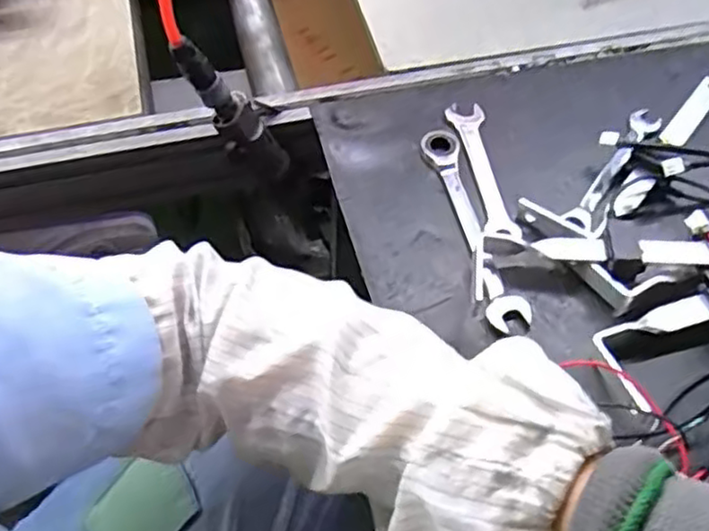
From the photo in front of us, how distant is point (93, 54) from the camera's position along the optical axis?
0.689 metres

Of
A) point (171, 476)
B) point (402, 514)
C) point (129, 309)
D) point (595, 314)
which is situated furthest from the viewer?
point (595, 314)

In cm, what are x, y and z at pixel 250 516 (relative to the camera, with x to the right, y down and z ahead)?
(-6.5, 15.7, 43.5)

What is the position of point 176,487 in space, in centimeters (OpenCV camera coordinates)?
(-11.0, 13.8, 43.1)

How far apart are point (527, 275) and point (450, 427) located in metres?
0.336

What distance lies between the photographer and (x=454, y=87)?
668 millimetres

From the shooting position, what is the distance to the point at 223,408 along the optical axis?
0.299 metres

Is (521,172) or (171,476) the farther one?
(521,172)

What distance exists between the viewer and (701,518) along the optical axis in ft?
0.651

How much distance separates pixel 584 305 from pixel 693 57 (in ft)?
1.062

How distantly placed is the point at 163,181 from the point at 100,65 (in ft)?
0.427

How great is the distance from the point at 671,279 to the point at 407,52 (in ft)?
1.146

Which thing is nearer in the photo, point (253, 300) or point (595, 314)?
point (253, 300)

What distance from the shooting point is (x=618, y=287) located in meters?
0.516

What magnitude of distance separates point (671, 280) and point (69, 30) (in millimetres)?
617

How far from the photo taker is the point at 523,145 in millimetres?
616

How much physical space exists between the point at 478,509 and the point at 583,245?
0.356 meters

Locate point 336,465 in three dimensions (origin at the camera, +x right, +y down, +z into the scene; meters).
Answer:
(-0.007, 0.077, 0.269)

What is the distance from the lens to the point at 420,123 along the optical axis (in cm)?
63.0

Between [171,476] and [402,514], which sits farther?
[171,476]

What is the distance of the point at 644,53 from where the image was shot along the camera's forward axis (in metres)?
0.689

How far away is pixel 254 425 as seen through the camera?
0.297 metres

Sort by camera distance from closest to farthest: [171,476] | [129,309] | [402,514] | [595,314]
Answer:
1. [402,514]
2. [129,309]
3. [171,476]
4. [595,314]
